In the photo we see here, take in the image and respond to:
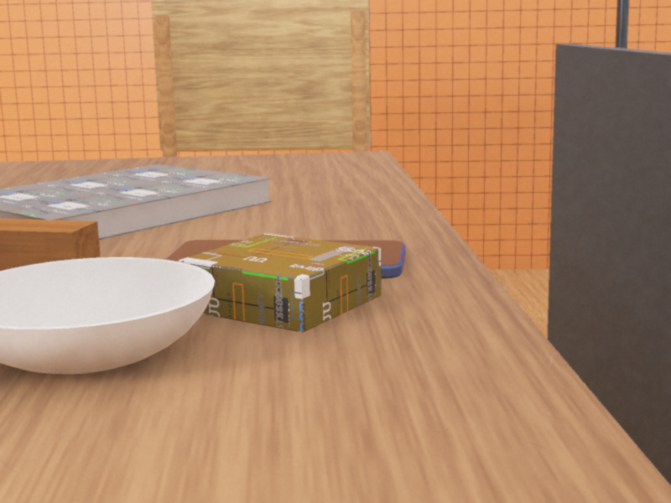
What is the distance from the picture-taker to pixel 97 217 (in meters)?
0.726

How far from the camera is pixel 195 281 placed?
1.643 feet

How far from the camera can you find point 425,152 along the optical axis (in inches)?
124.19

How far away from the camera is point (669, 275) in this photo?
845mm

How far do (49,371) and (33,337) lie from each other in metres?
0.030

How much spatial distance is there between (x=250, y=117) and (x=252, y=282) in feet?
4.880

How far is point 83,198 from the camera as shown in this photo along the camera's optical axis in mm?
777

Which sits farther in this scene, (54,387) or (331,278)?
(331,278)

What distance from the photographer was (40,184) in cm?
85.0

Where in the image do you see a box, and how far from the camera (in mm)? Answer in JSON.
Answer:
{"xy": [288, 280], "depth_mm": 500}

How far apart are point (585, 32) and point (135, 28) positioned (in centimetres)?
138.9

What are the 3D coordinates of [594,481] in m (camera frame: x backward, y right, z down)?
(-0.338, 0.088, 0.078)

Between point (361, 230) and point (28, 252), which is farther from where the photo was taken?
point (361, 230)

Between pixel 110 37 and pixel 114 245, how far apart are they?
2561mm

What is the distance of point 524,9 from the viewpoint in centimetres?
303.8

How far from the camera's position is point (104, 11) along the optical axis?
3.103 meters

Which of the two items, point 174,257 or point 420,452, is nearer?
point 420,452

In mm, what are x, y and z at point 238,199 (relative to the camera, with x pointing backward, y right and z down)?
(-833, -81, -43)
